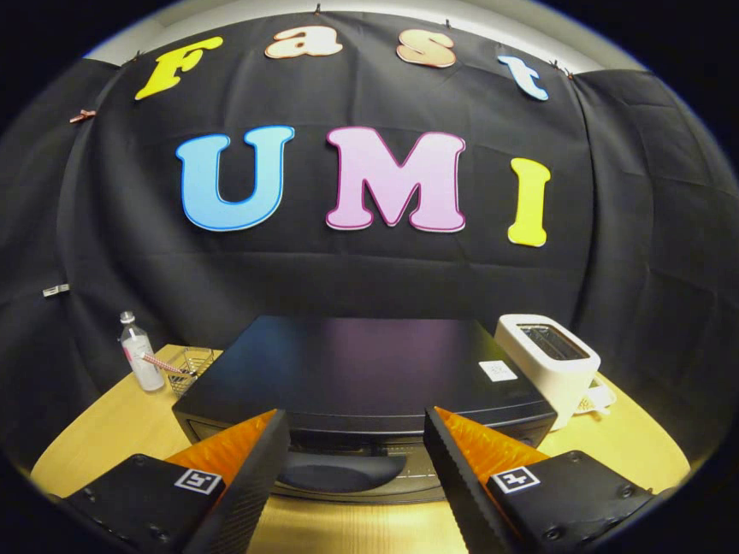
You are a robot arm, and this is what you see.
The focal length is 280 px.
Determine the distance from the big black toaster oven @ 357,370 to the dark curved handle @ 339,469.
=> ~10.7 cm.
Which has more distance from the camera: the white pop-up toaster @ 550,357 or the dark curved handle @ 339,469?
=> The white pop-up toaster.
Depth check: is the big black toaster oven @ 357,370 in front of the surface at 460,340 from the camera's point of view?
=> Yes.
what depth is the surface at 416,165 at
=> ~66.1 cm.
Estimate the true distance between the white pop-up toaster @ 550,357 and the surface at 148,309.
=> ~93.9 cm.
